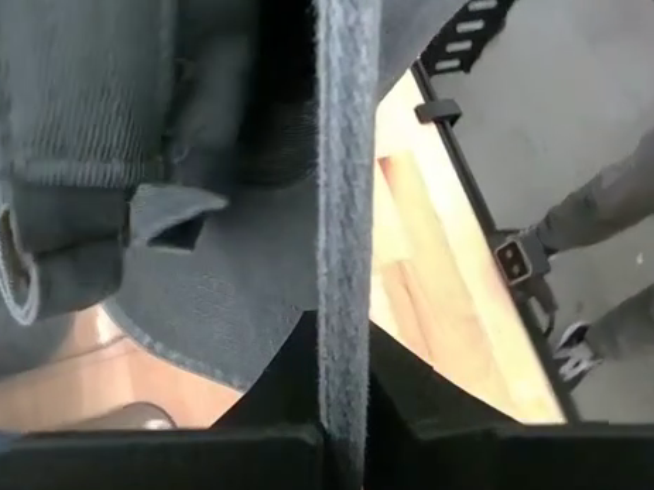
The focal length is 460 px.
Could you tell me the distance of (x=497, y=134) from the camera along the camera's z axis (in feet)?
5.60

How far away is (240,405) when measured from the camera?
2.46 inches

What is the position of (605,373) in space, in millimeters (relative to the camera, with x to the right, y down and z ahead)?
(748, 348, 1300)

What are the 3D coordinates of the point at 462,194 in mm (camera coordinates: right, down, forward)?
(162, -61, 570)

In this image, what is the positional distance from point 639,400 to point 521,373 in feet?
3.40

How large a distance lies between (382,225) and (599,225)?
3.176 feet

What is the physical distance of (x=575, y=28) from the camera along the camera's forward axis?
1.96m

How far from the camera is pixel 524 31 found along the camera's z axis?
6.274 feet

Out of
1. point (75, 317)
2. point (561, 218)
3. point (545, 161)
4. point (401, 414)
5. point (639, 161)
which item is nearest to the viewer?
point (401, 414)

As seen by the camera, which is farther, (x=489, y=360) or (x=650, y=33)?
(x=650, y=33)

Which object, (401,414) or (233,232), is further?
(233,232)

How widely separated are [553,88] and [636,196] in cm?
89.0

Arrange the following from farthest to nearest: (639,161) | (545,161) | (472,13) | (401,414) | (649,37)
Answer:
(649,37)
(545,161)
(639,161)
(472,13)
(401,414)

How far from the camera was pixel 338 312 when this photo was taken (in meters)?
0.06

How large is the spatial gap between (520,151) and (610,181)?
544 millimetres

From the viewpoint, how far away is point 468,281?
53.0cm

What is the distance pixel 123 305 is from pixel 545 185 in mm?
1733

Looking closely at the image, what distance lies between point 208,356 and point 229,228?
0.141 ft

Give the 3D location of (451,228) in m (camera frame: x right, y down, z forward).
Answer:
(0.143, -0.020, 0.551)

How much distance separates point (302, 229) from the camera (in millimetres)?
152

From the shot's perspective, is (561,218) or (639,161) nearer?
(639,161)

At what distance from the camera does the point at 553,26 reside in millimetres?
1951

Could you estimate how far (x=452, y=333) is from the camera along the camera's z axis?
50.5cm
